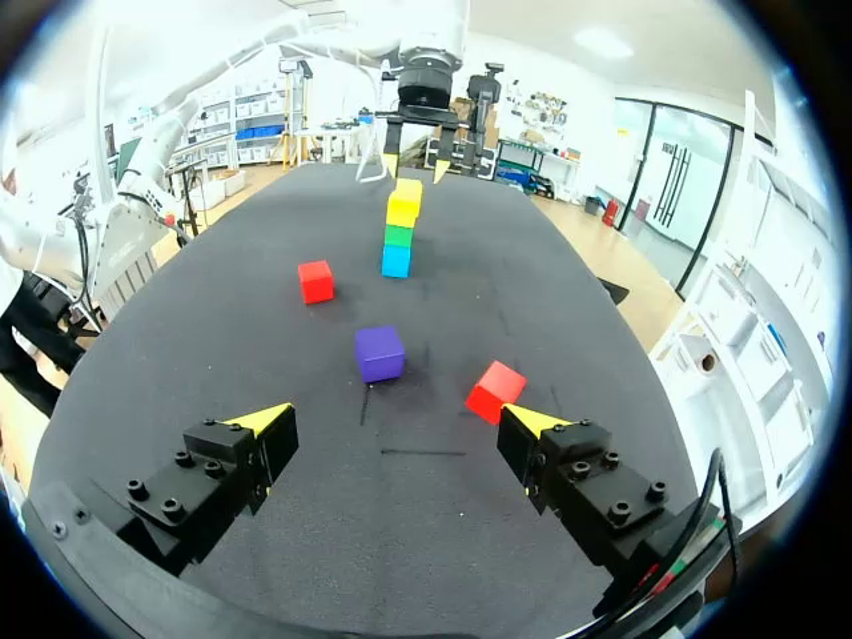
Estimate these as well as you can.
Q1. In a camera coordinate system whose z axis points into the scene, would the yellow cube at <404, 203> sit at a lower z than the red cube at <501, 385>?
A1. no

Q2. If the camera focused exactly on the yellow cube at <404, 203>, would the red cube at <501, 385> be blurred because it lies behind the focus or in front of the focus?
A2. in front of the focus

